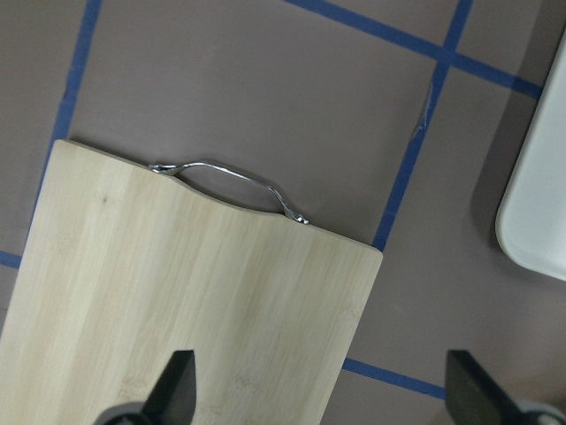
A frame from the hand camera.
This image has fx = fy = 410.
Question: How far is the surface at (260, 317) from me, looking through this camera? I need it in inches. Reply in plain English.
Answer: That's 12.4 inches.

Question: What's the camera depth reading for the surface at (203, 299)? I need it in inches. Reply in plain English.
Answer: Estimated at 12.3 inches.

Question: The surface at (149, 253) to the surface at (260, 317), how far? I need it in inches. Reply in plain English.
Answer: Somewhere around 3.8 inches.

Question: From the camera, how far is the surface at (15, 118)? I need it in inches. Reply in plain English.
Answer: It's 12.0 inches away.

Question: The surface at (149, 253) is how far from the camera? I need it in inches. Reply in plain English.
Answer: Roughly 12.1 inches from the viewpoint.

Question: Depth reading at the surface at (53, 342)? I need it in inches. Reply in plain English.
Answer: I'd estimate 12.3 inches.

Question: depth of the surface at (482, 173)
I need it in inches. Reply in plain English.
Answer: 12.7 inches from the camera.

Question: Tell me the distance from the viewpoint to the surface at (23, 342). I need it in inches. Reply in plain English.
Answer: Maybe 12.3 inches.

